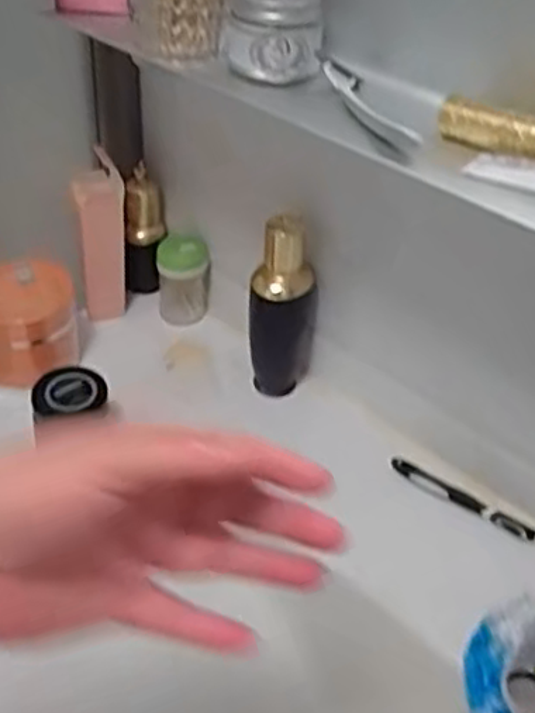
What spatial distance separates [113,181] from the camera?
2.430ft

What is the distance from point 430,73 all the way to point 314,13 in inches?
3.32

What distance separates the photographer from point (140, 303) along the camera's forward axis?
846 millimetres

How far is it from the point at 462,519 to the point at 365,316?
18.5 cm

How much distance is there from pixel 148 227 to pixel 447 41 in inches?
15.23

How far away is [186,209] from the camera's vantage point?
787mm

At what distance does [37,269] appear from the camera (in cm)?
72.7

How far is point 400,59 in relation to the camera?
0.518m

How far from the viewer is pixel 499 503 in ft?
2.135

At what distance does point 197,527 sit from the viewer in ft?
1.150

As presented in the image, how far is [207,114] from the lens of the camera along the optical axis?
0.707 m

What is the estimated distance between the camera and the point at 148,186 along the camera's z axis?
2.554 ft

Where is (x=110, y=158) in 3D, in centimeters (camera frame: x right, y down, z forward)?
(-14.6, -18.7, 75.1)

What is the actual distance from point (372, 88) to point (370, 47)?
0.028 m

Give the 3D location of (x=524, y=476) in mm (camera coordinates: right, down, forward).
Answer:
(198, 88, 656)

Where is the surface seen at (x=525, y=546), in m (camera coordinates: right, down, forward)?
(0.189, 0.133, 0.629)
